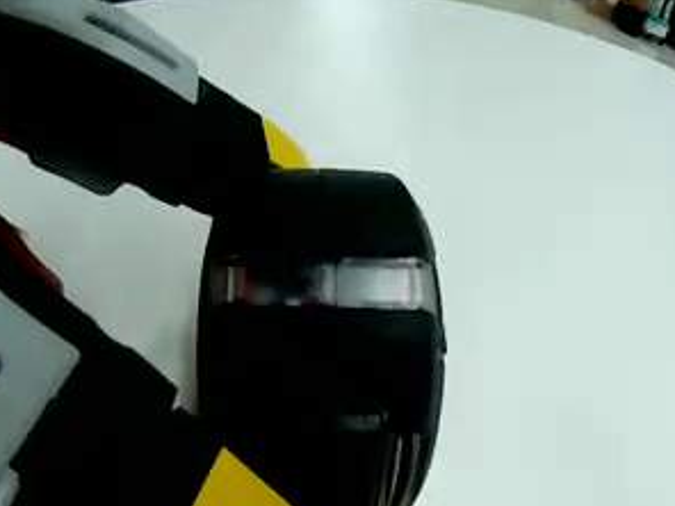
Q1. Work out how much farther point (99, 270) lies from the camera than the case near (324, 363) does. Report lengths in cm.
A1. 11.0

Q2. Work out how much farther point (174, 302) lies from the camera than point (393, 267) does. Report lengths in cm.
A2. 9.4

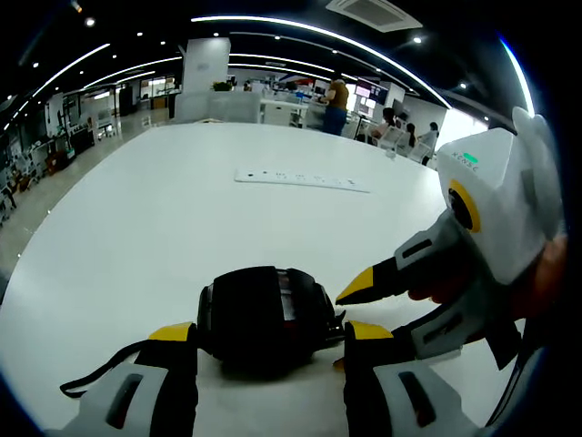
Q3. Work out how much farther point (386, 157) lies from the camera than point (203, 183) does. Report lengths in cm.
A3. 46.3

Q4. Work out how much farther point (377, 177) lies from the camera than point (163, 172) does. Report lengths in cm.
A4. 16.4

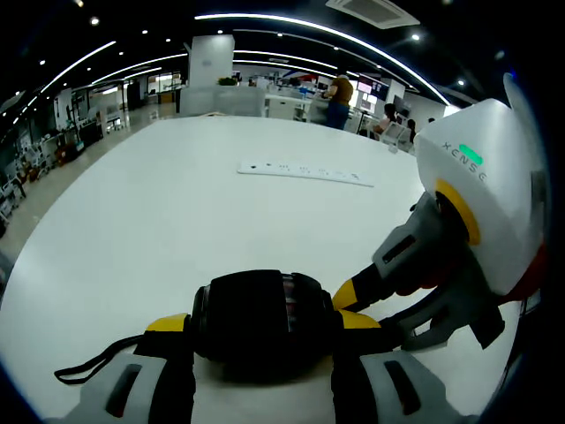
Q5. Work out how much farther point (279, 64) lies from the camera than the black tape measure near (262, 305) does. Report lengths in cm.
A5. 438.3

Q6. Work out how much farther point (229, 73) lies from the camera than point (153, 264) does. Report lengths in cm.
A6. 365.5

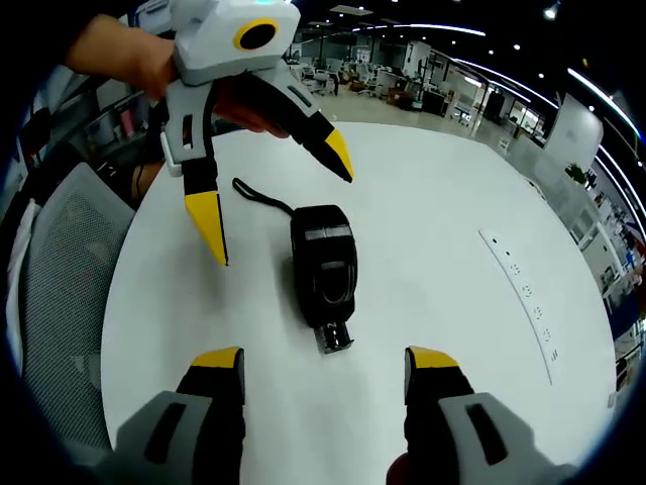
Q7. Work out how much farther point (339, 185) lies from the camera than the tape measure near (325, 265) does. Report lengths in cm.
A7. 18.3

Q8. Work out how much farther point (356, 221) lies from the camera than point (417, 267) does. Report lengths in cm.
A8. 3.9

